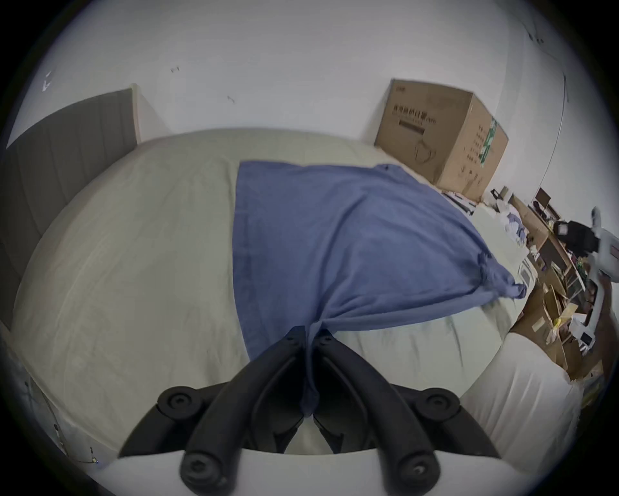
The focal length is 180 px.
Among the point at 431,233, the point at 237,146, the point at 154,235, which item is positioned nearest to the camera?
the point at 154,235

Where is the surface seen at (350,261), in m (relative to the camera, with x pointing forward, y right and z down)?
(0.231, 0.052, 0.016)

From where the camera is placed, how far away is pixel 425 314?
19.3cm

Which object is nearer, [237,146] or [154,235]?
[154,235]

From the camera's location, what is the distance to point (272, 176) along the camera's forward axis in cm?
37.6

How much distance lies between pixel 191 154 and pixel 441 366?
2.473 ft

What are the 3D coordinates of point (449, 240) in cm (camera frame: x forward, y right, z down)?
(32.9, 30.9, -1.9)

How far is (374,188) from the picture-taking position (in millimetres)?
411

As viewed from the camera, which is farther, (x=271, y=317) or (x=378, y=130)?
(x=378, y=130)

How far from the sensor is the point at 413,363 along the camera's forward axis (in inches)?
6.08

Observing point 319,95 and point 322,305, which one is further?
point 319,95

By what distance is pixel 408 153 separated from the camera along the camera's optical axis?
809mm

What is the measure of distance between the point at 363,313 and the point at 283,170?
358mm

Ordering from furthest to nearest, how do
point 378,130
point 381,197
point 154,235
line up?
point 378,130 > point 381,197 > point 154,235

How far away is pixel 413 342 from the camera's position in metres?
0.170

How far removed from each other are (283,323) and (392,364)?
0.121 metres

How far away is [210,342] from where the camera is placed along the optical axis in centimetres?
13.9

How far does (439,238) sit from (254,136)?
0.770m

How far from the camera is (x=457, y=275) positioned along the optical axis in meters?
0.252

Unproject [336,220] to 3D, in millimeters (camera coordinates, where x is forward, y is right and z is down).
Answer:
(284, 42, -45)

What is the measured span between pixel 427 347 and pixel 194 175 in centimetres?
53.1

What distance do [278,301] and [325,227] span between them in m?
0.134

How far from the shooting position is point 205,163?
15.79 inches
